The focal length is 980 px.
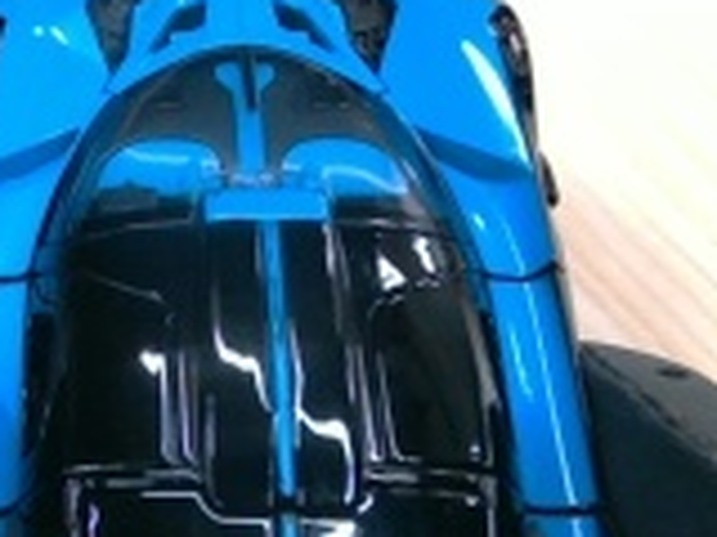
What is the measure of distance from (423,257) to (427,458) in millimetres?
17

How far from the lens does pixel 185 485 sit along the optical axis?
0.225 feet

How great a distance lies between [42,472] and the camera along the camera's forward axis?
2.77 inches

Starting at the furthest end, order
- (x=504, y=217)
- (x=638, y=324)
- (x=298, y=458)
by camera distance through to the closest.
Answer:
1. (x=638, y=324)
2. (x=504, y=217)
3. (x=298, y=458)

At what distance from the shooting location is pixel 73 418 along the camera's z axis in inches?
2.79

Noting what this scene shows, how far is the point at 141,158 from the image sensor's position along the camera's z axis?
8.5 centimetres

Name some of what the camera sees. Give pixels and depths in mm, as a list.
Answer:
- glossy blue-and-black toy car (262,369): 72 mm

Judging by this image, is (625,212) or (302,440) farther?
(625,212)

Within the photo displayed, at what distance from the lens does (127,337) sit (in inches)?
2.89

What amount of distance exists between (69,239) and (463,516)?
0.039 metres

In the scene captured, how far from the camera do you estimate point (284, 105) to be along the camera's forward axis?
91 mm

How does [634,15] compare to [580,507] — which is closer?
[580,507]

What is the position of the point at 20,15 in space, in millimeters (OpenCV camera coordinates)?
(-33, -25, 94)

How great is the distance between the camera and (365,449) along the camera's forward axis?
0.239 feet

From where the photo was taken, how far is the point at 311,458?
0.071m

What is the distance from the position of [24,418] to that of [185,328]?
1.5cm

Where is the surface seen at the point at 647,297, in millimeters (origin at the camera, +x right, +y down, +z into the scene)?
(52, 6, 194)

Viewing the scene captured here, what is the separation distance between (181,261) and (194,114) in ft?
0.061
